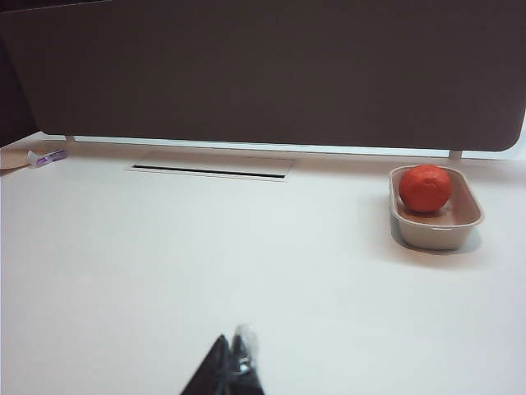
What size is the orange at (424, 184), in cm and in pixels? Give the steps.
True size ≈ 7.1 cm
Opposite edges: (424, 164), (424, 211)
Apparent size = 211 − 164 = 47 px
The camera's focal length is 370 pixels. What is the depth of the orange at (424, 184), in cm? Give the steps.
Distance = focal length × true size / apparent size = 370 × 7.1 / 47 = 55.9 cm
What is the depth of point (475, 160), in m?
0.741
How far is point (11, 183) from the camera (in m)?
0.845
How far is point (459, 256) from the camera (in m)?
0.493
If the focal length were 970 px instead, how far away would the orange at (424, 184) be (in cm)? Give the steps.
Distance = focal length × true size / apparent size = 970 × 7.1 / 47 = 146.5 cm
